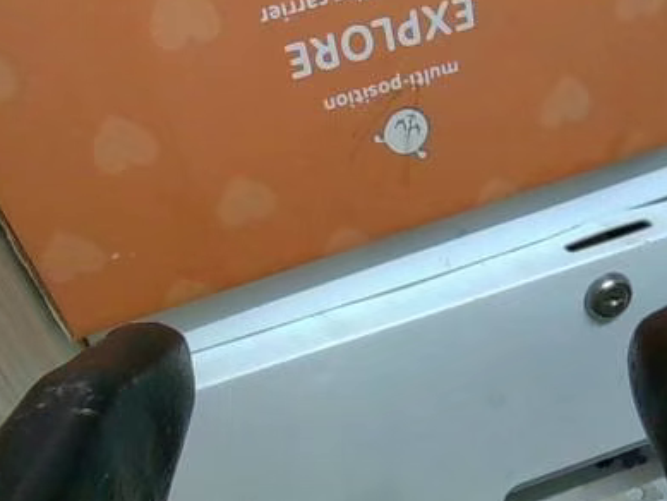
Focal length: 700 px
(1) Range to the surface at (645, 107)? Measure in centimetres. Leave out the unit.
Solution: 28.3
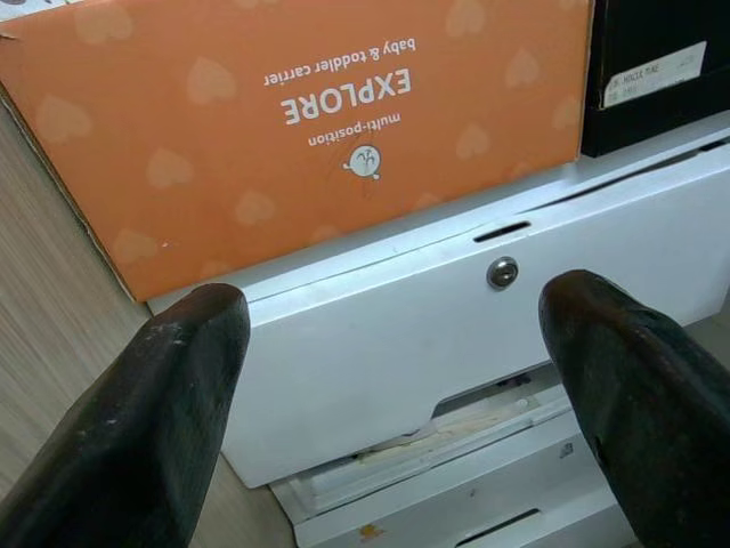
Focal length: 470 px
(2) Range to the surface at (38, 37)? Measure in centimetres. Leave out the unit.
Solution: 19.5
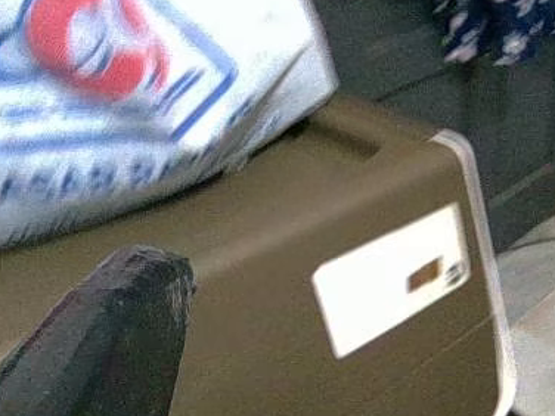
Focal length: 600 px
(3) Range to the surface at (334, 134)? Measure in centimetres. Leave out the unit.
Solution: 39.7
